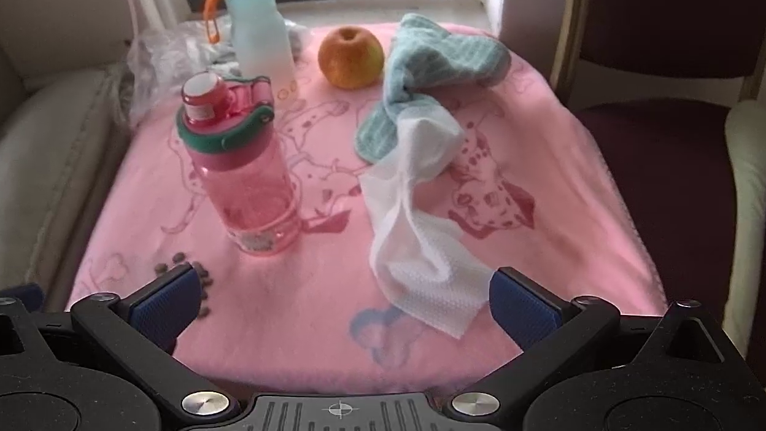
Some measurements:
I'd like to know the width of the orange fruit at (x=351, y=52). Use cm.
Looks like 7.7 cm.

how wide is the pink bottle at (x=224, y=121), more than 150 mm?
no

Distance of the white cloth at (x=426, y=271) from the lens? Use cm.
Approximately 38.0 cm.

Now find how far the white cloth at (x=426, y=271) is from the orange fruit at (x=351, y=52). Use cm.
They're about 27.3 cm apart.

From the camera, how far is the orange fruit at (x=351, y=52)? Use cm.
About 52.6 cm.

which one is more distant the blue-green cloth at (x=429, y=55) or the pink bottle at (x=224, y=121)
The blue-green cloth is more distant.

